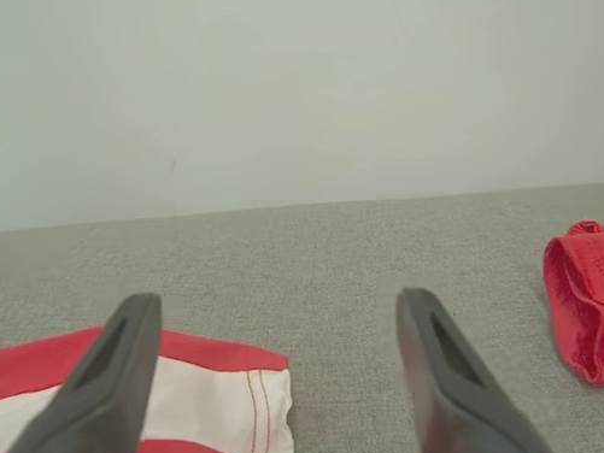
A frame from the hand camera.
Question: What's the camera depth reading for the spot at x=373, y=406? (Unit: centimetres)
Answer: 25.2 cm

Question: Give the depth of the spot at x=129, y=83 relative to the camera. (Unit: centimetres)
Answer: 61.6 cm

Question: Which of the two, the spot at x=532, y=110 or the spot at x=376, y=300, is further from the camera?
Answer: the spot at x=532, y=110

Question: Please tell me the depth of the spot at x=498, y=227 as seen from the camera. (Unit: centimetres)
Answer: 41.1 cm

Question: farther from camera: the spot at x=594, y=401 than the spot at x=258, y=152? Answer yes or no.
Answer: no

